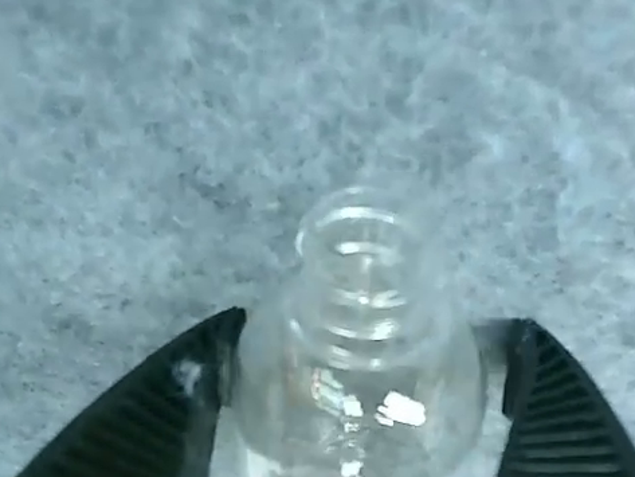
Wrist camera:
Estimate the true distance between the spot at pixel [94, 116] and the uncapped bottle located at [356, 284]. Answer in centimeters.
5.5
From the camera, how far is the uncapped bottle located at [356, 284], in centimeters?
10.9
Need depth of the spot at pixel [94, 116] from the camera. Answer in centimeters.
10.5
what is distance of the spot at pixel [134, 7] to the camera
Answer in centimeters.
9.3
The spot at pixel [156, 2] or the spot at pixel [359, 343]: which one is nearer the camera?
spot at pixel [156, 2]
